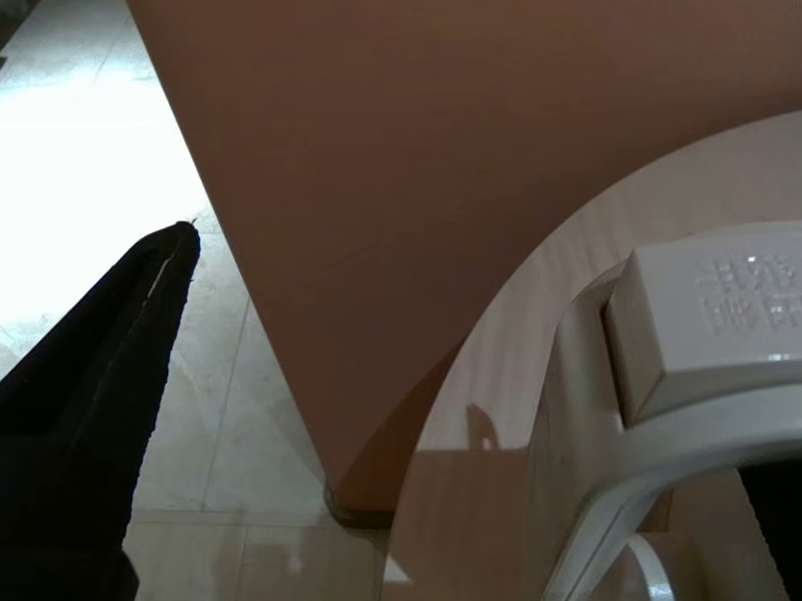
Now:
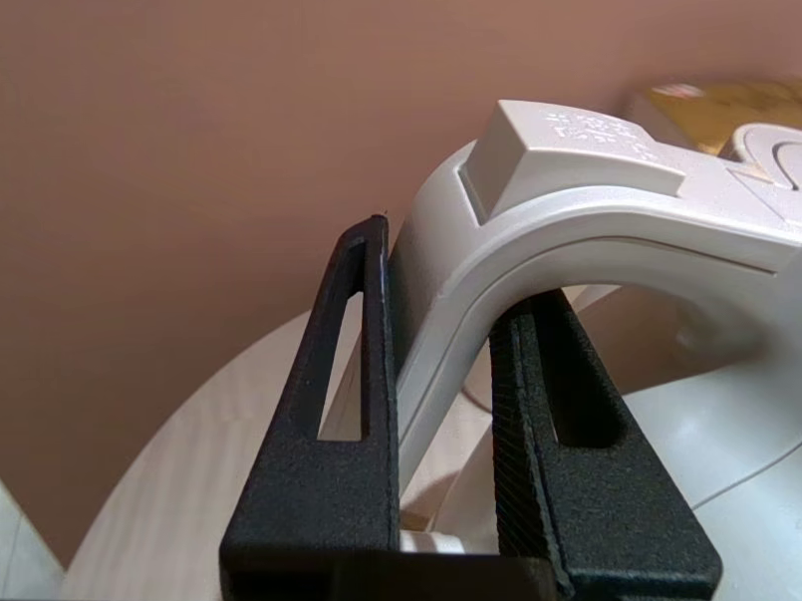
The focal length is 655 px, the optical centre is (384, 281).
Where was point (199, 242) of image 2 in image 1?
[540, 12]
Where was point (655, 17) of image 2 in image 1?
out of view
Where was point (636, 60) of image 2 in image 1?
out of view
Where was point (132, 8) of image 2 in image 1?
out of view
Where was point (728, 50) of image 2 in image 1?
out of view
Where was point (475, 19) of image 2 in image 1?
out of view
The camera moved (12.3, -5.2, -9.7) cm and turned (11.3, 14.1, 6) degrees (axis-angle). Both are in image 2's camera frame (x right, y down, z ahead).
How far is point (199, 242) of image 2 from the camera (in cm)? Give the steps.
In image 1: (540, 12)
Lens distortion: small
Without the rotation = (540, 12) rotated by (-11.3, -14.1, -6) degrees = (352, 152)
Disparity in x = 352 - 199 = 153 px
Pixels from centre = 352 - 384 = -32 px
Depth = (focal length * move right - pixels from centre * move ahead) / disparity = (655 * 12.3 - (-32) * (-9.7)) / 153 = (8056.5 - 310.4) / 153 = 7746.1 / 153 = 50.6 cm
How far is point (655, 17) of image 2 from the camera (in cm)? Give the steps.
In image 1: out of view, so can't triangulate
Depth: about 44.8 cm
